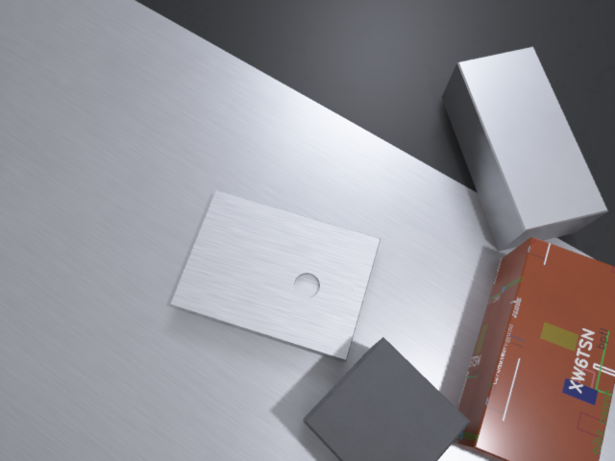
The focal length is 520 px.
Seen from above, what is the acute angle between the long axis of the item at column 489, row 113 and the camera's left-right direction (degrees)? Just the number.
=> 76
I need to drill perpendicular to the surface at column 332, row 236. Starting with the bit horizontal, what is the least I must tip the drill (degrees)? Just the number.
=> 90
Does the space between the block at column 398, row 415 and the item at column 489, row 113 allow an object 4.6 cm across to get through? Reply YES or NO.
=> YES
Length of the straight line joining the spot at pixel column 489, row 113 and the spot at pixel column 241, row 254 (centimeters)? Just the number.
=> 15.7
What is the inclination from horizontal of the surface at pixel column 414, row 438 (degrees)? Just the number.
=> 0
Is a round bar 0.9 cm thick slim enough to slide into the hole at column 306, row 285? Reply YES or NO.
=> YES
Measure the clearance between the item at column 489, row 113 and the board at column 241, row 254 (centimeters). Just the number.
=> 6.7
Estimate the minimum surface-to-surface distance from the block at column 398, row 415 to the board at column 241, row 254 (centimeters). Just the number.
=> 0.4
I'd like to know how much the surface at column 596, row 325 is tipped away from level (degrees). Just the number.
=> 0
